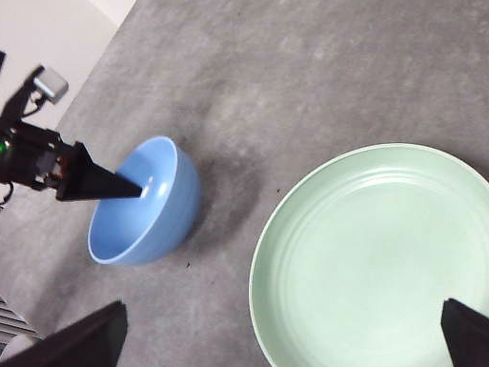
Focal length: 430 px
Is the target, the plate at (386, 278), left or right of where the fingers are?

Right

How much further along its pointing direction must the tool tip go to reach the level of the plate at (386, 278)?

175 millimetres

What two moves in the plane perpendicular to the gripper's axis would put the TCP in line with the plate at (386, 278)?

Right: 75 millimetres, down: 91 millimetres

